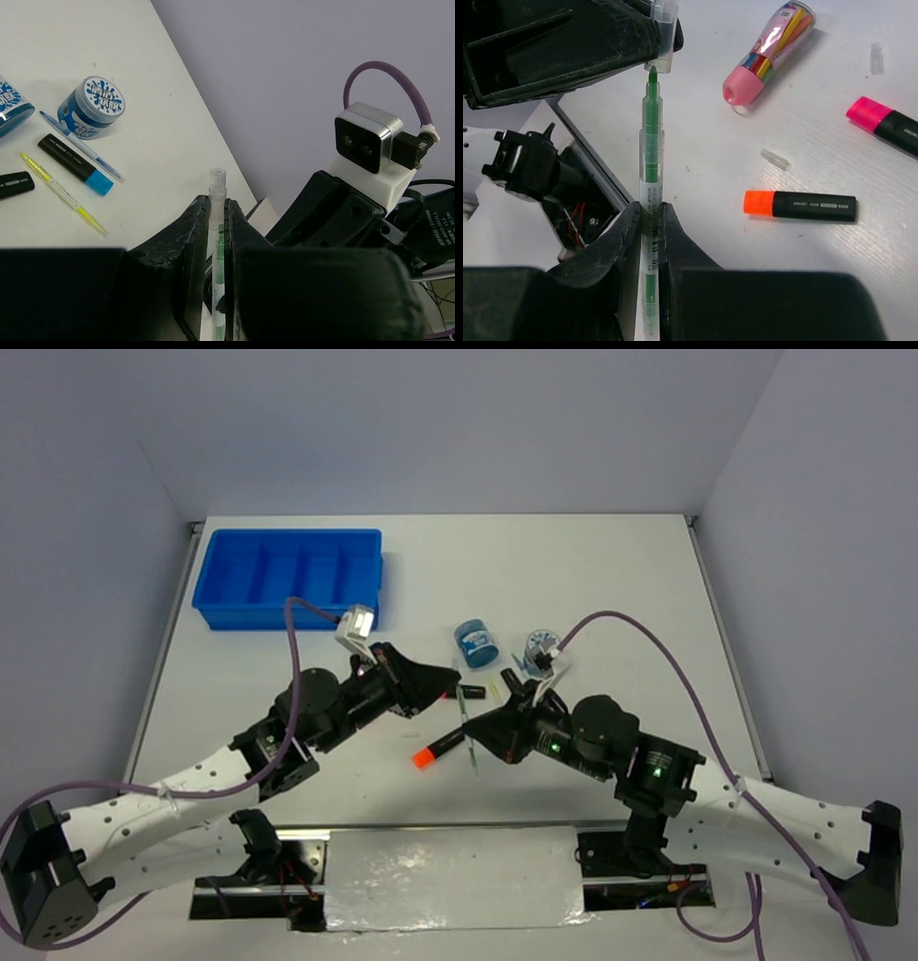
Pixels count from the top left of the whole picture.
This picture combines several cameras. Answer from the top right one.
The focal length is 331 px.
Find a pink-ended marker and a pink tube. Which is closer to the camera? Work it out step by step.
Pink-ended marker: pixel (890, 125), depth: about 29.3 cm
Pink tube: pixel (770, 49), depth: about 37.8 cm
Depths: 29.3 < 37.8
Closer: pink-ended marker
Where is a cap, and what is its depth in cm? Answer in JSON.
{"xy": [664, 20], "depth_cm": 11.4}
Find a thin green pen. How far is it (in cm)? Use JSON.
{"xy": [652, 150], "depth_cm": 13.1}
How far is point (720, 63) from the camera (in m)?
0.467
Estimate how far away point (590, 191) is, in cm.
51.4
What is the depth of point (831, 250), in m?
0.298
